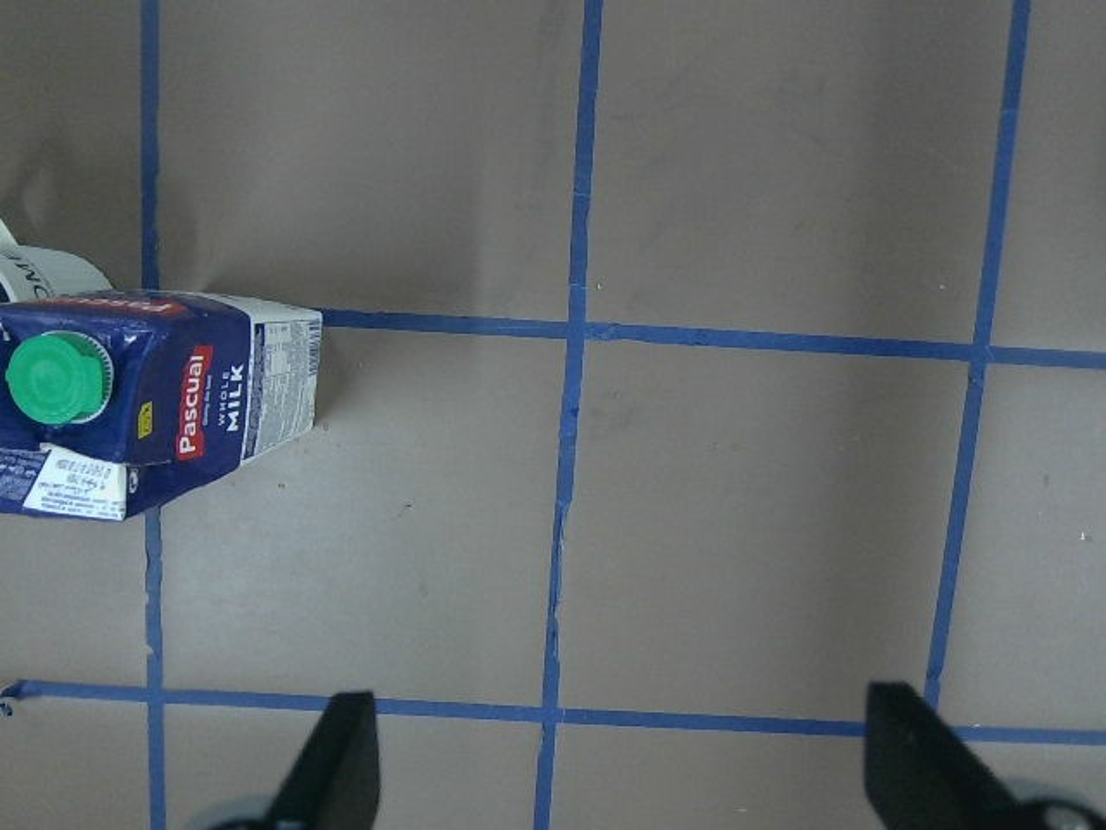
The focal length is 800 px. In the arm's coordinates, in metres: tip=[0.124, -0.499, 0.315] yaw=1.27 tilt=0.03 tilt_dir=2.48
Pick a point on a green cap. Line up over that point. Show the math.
Green cap: at (59, 372)
Spot straight below the gripper: (573, 467)
Error right in the image ≈ -0.177 m
Error up in the image ≈ 0.067 m
Image right, in the arm's axes = (cos(yaw), sin(yaw)) = (cos(1.27), sin(1.27)) = (0.296, 0.955)
Image up, in the arm's axes = (-sin(yaw), cos(yaw)) = (-0.955, 0.296)
Move = error right × image right + error up × image up = -0.177 × (0.296, 0.955) + 0.067 × (-0.955, 0.296) = (-0.116, -0.149) m
Target = tip + move = (0.124, -0.499) + (-0.116, -0.149) = (0.008, -0.648) m
Distance to move = √((-0.116)² + (-0.149)²) = 0.189 m
Lined up to begin with (within 0.02 m)? 0.189 ≥ 0.02, so no
